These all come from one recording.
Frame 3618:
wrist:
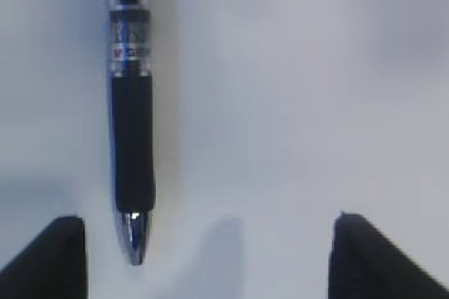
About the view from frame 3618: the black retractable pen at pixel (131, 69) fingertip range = 6.1cm.
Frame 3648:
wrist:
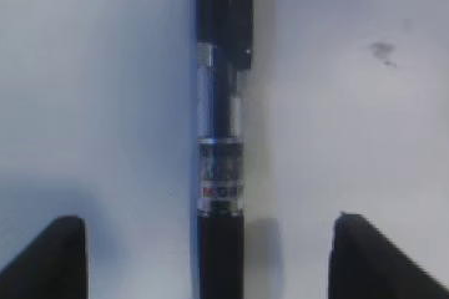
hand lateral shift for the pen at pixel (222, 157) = 0.3cm to the right.
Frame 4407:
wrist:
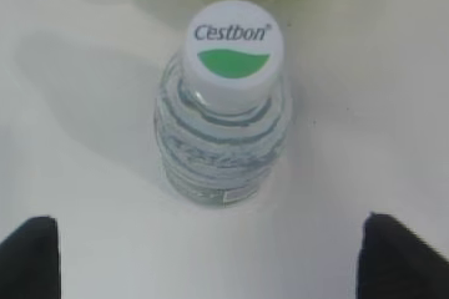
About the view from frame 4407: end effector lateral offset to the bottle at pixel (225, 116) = 0.6cm to the right.
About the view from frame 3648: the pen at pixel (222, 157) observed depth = 14.2cm.
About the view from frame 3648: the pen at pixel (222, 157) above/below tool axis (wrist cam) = 0.9cm up.
